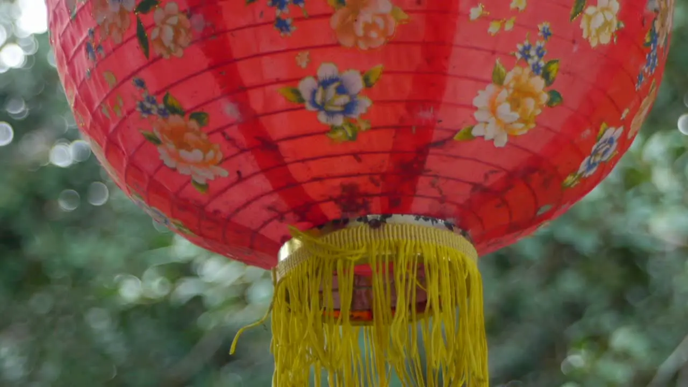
Query: How long is the yellow fringe tassel in centimeters?
Result: 13.5
Query: What depth does the camera see the yellow fringe tassel at in centimeters?
Result: 78.6
